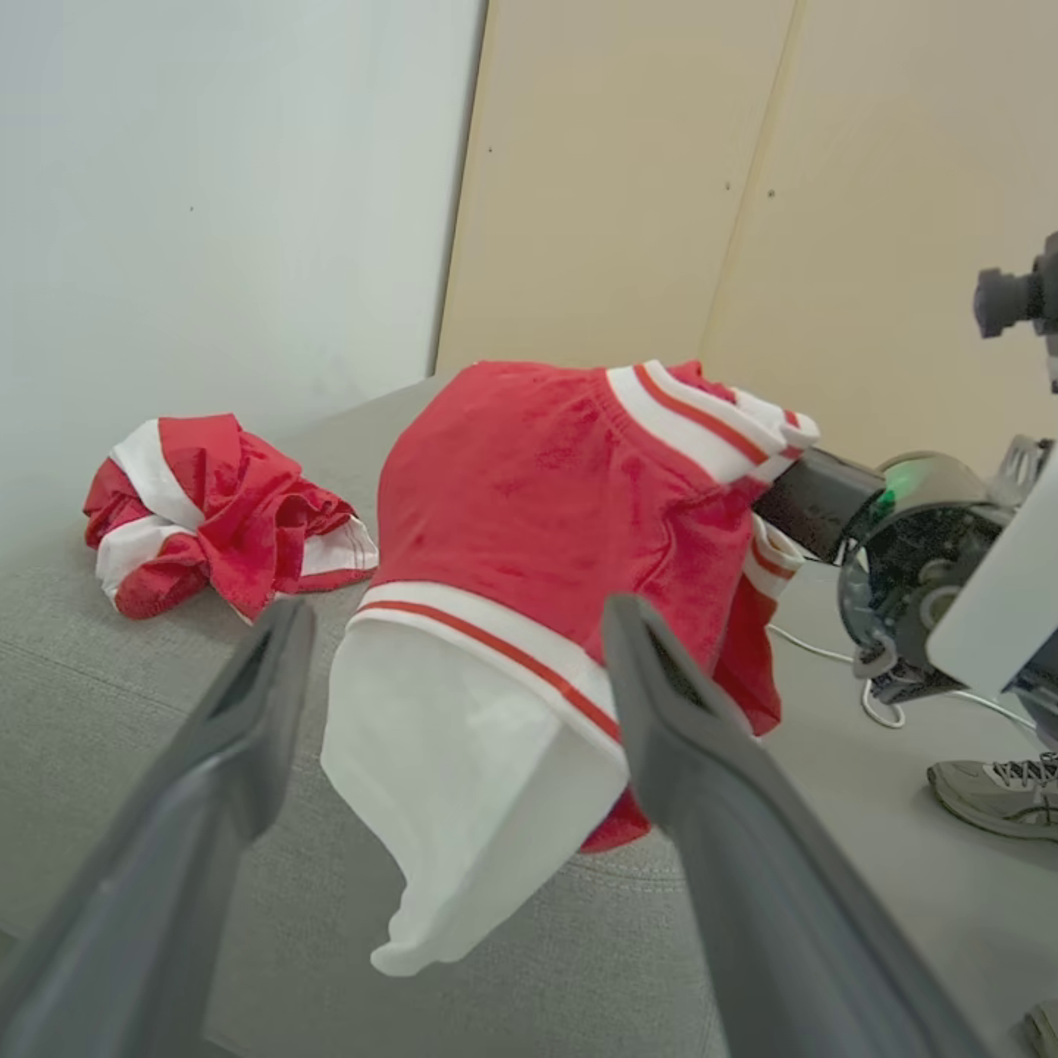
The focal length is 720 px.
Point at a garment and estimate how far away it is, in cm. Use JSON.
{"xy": [207, 516], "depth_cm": 43.5}
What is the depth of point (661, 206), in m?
1.47
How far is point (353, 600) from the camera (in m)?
0.46
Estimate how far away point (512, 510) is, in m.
0.23
